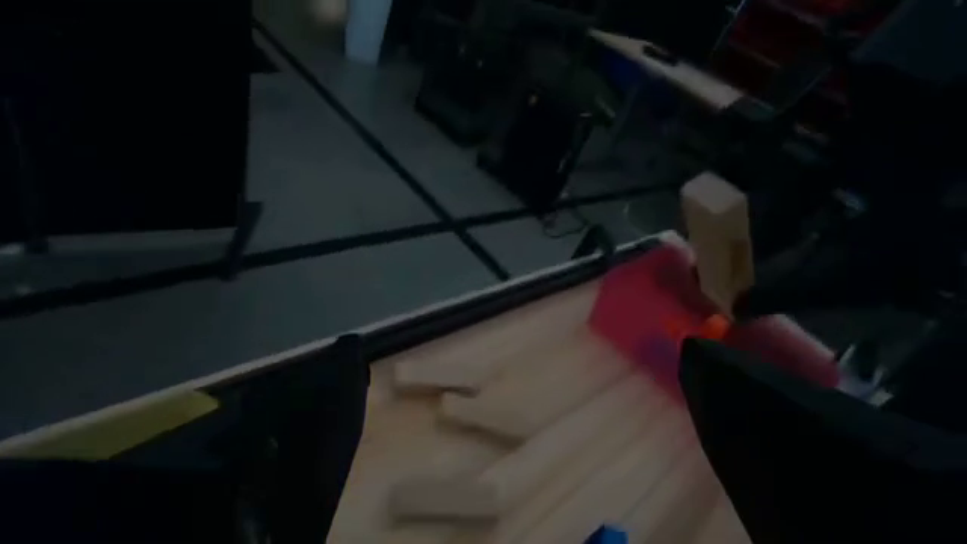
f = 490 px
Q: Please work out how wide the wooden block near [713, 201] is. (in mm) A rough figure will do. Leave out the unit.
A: 23
